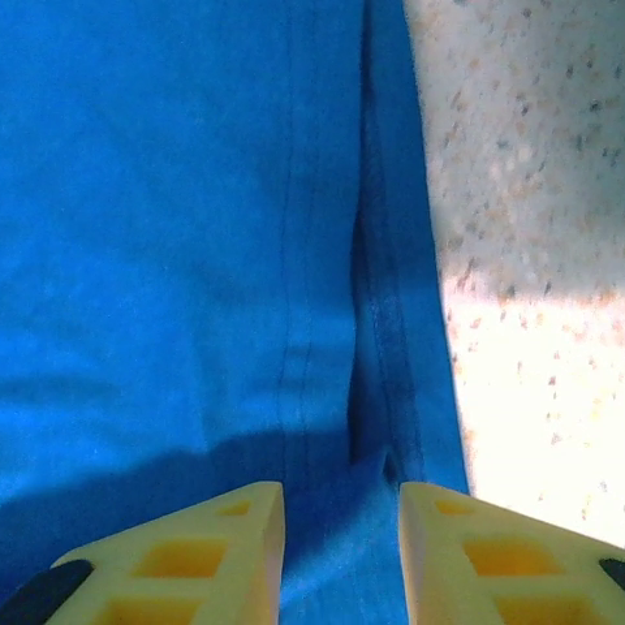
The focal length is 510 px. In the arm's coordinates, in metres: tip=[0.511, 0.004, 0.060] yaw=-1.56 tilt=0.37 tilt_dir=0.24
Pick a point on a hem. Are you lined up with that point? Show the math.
Hem: at (397, 326)
Going straight down, the gripper lands at: (354, 434)
Error right in the image ~ 0.011 m
Error up in the image ~ 0.029 m
Image right, in the arm's axes = (cos(yaw), sin(yaw)) = (cos(-1.56), sin(-1.56)) = (0.011, -1.000)
Image up, in the arm's axes = (-sin(yaw), cos(yaw)) = (1.000, 0.011)
Move = error right * image right + error up * image up = 0.011 * (0.011, -1.000) + 0.029 * (1.000, 0.011) = (0.029, -0.011) m
New position = tip + move = (0.511, 0.004) + (0.029, -0.011) = (0.540, -0.007) m
Distance to move = sqrt(0.029**2 + (-0.011)**2) = 0.031 m
Lined up (within 0.02 m)? 0.031 >= 0.02, so no
